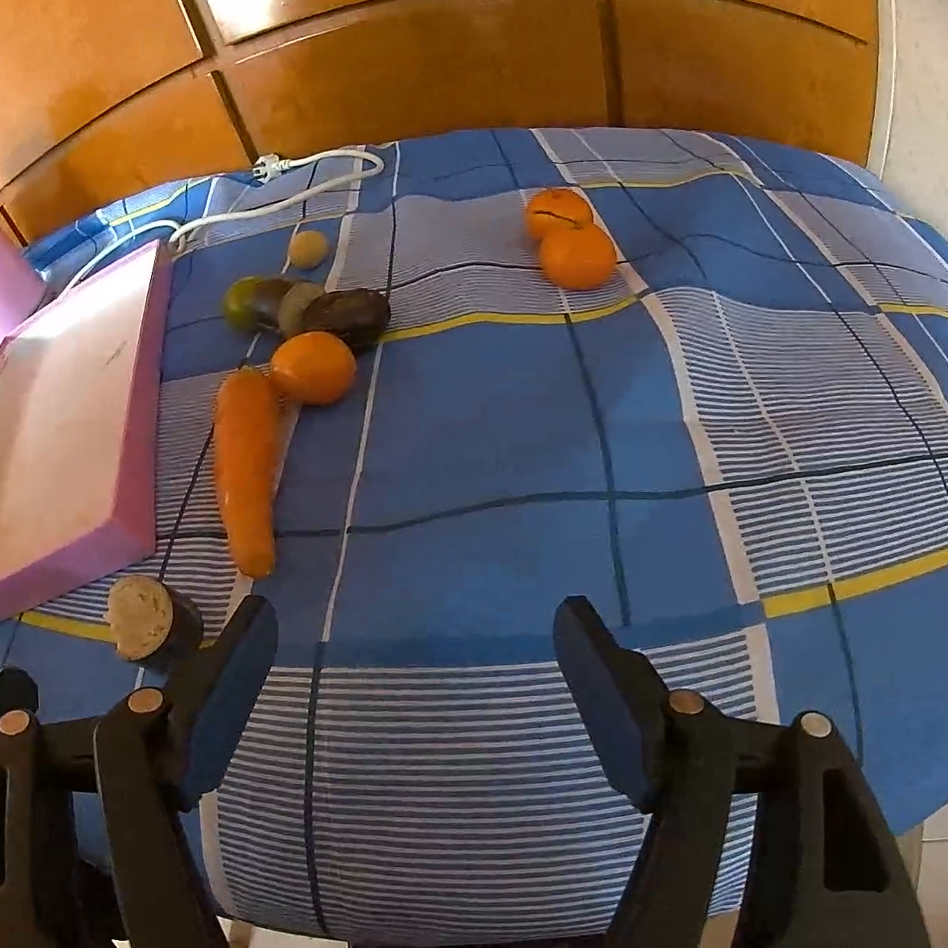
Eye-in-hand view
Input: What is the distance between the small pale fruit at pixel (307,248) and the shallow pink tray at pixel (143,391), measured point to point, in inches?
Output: Best guess: 5.6 inches.
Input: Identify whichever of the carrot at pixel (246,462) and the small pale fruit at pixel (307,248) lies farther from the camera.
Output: It would be the small pale fruit.
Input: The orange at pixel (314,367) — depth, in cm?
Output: Roughly 20.1 centimetres.
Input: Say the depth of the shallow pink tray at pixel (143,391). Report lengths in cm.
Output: The camera is 22.6 centimetres from the shallow pink tray at pixel (143,391).
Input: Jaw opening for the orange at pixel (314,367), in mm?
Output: I'd estimate 40 millimetres.
